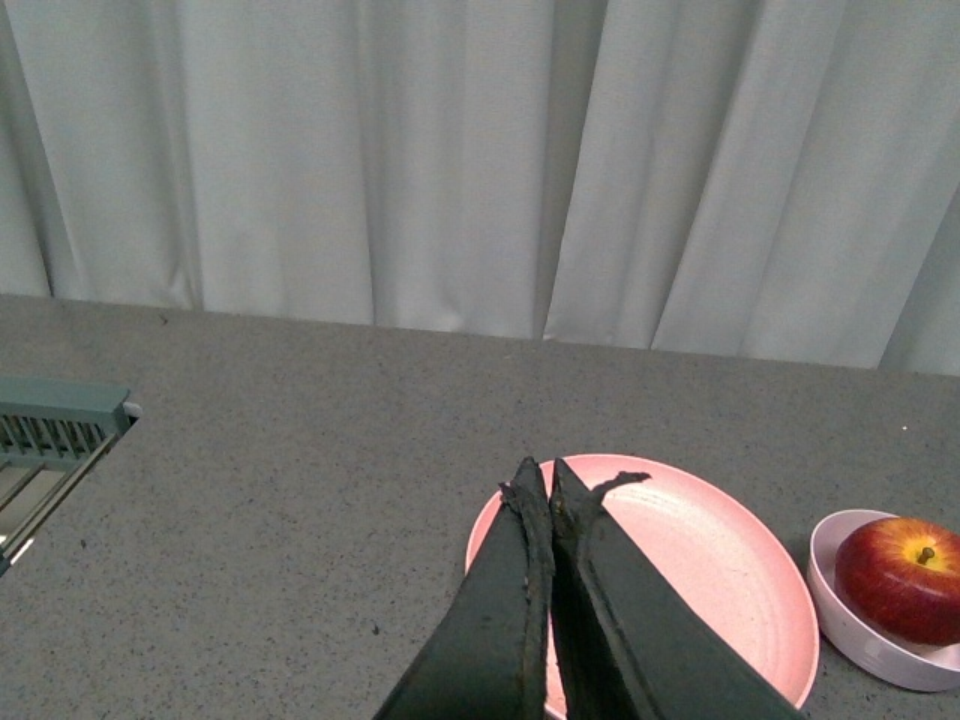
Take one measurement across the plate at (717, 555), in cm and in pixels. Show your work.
Physical span ~ 19.2 cm
Opposite edges: (616, 454), (818, 657)
Span in the image = sqrt((818 - 616)**2 + (657 - 454)**2) = 286 px
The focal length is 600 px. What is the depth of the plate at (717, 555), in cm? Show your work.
Distance from the camera = focal length * physical span / span in the image = 600 * 19.2 / 286 = 40.3 cm
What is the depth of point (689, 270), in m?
0.634
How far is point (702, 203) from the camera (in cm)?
58.9
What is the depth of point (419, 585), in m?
0.415
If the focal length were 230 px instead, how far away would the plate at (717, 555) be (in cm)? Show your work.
Distance from the camera = focal length * physical span / span in the image = 230 * 19.2 / 286 = 15.4 cm
